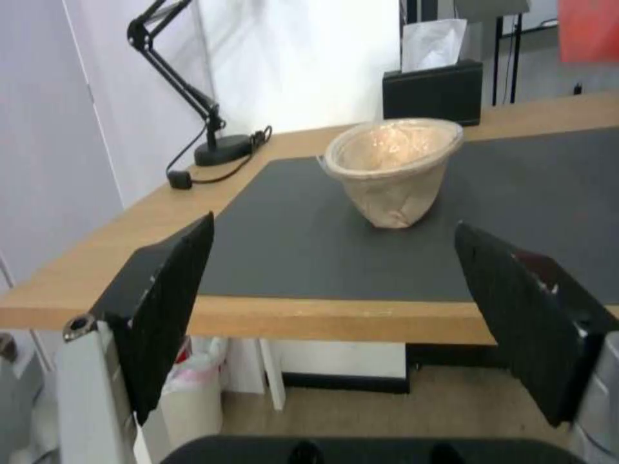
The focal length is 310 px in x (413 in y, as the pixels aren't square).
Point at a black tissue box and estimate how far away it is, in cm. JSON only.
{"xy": [445, 92], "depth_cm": 63.7}
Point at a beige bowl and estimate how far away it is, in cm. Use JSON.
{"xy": [383, 182], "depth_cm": 29.8}
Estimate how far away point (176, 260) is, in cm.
9.9
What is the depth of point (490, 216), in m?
0.352
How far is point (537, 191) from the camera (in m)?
0.379
